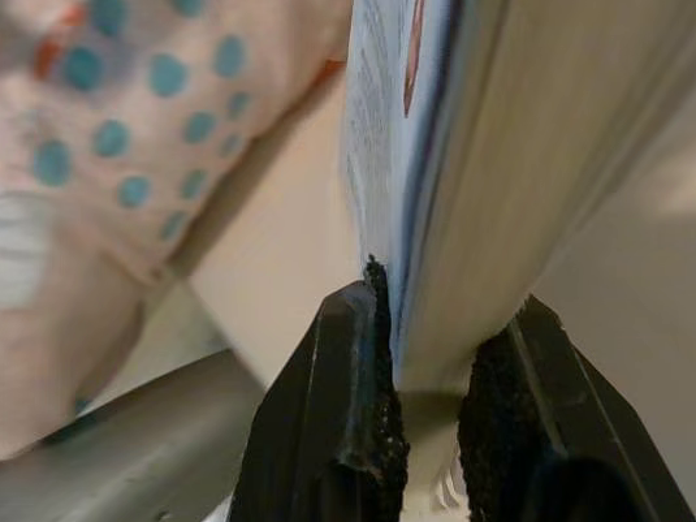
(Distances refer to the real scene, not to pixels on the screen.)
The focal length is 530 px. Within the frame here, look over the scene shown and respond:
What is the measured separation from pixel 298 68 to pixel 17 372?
0.553 ft

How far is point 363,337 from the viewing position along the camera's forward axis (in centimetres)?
7.1

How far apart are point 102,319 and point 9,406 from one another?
0.049 m

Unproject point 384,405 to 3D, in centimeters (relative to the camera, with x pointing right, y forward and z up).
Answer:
(0.5, 6.6, -1.8)

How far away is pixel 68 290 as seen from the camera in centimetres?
21.4

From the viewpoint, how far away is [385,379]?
6.8cm

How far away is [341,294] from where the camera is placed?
0.079 m

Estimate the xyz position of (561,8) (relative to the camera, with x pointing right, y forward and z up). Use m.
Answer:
(0.027, 0.063, 0.031)

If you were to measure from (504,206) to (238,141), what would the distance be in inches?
6.80

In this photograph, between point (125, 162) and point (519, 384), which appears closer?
point (519, 384)

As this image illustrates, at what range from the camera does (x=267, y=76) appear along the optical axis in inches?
7.97

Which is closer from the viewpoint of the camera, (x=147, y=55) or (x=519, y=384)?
(x=519, y=384)

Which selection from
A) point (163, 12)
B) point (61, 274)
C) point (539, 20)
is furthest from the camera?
point (61, 274)

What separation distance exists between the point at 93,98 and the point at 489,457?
0.170m

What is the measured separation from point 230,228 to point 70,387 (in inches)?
4.17

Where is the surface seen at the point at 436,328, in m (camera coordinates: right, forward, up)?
(0.012, 0.072, -0.009)

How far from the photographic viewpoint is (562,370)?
6.7 cm

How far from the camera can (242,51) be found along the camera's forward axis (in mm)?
190

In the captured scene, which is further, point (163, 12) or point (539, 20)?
point (163, 12)

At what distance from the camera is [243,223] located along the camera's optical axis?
9.06 inches

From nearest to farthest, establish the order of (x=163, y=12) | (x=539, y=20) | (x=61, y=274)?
(x=539, y=20), (x=163, y=12), (x=61, y=274)

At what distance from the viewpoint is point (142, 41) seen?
0.570 feet

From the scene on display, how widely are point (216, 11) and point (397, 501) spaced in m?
0.169
